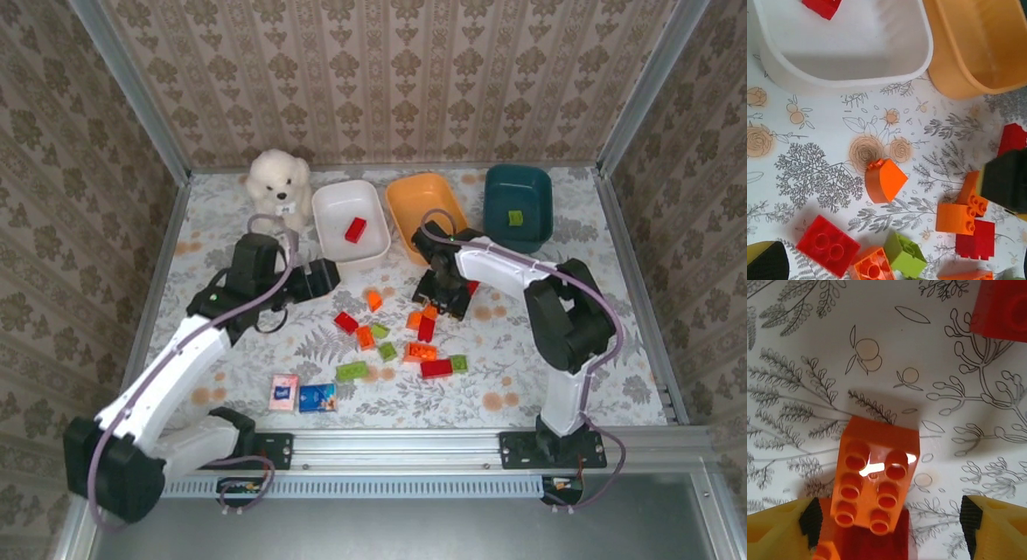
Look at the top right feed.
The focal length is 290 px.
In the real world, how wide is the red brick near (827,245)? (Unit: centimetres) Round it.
About 3 cm
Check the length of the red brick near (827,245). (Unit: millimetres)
About 48 mm
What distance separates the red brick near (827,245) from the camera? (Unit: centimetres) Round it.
About 24 cm
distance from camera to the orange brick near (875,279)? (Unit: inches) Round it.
About 10 in
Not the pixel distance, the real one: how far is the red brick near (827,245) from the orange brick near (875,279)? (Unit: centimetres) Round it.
About 6 cm
